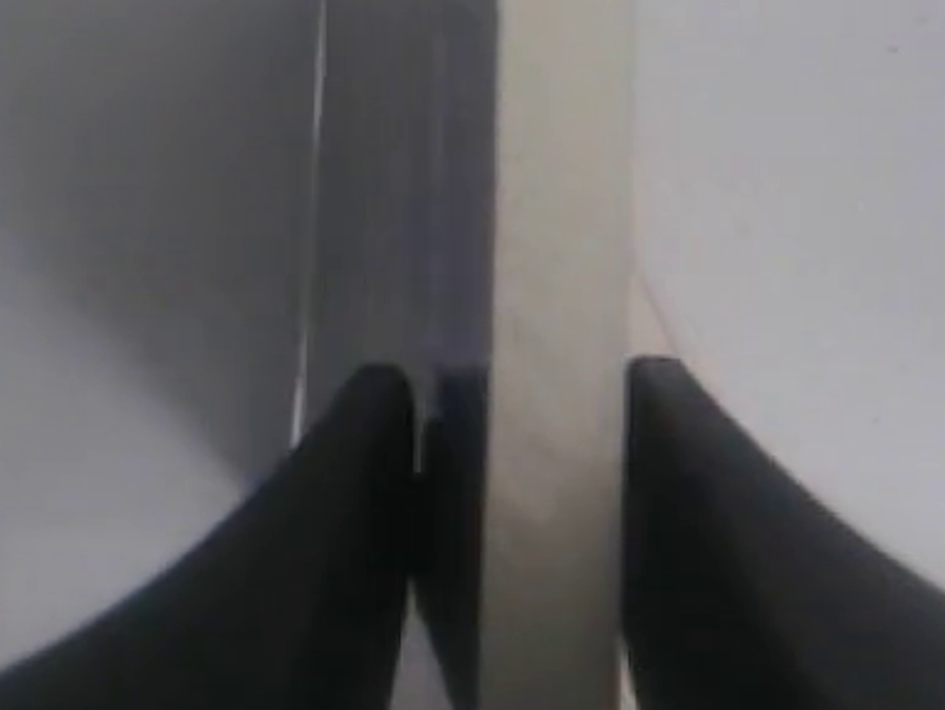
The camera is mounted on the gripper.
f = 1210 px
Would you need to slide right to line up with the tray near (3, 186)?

no

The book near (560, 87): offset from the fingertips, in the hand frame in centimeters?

right: 0.2, up: 4.5 and back: 0.7

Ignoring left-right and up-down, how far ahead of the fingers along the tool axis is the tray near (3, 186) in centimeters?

12.7

